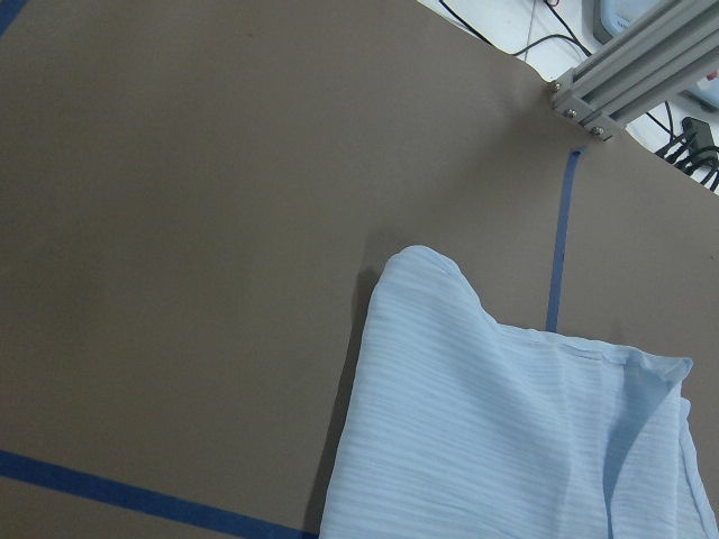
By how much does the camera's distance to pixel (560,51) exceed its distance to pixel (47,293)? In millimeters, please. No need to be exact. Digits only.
413

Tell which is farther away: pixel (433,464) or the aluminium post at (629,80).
aluminium post at (629,80)

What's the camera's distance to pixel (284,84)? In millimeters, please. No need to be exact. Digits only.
350

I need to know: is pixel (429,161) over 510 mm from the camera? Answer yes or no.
No.

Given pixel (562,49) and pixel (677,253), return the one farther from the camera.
pixel (562,49)

